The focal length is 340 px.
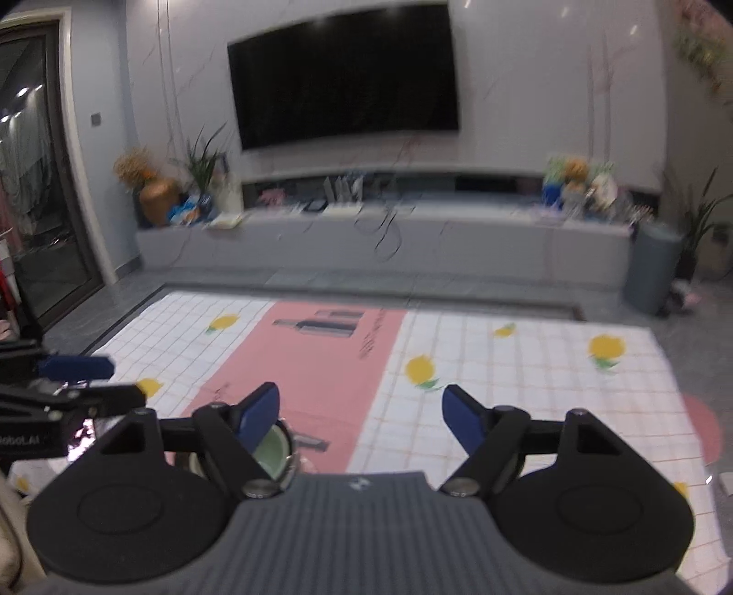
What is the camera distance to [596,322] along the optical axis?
1219mm

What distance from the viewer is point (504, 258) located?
5.057ft

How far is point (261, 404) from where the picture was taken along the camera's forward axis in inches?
4.46

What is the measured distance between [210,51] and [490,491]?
237.9 centimetres

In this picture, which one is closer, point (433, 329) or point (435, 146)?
point (433, 329)

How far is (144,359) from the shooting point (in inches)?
24.81

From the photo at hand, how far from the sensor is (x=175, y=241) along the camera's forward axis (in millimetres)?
2067

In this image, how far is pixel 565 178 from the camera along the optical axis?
142.3 cm

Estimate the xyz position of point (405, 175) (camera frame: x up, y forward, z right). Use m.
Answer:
(0.715, 1.760, 0.234)

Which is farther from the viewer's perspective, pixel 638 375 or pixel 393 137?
pixel 393 137

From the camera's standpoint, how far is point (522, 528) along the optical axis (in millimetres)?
43

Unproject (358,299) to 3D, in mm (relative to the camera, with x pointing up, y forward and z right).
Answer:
(37, 1574, -19)

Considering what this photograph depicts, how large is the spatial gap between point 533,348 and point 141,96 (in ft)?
9.260

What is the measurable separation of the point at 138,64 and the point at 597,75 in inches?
115.97

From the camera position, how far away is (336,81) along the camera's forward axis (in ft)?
4.692

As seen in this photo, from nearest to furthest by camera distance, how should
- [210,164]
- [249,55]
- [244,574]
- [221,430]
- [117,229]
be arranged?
1. [244,574]
2. [221,430]
3. [249,55]
4. [210,164]
5. [117,229]

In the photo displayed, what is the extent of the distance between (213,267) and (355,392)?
6.140 ft

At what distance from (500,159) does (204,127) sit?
5.901 ft

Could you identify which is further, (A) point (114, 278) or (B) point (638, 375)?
(A) point (114, 278)

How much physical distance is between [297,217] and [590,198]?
5.049 feet

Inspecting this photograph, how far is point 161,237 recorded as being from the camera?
209.3 centimetres

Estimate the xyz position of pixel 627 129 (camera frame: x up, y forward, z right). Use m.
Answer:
(0.923, 1.188, 1.373)

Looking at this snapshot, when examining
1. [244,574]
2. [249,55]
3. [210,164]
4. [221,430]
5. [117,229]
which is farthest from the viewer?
[117,229]
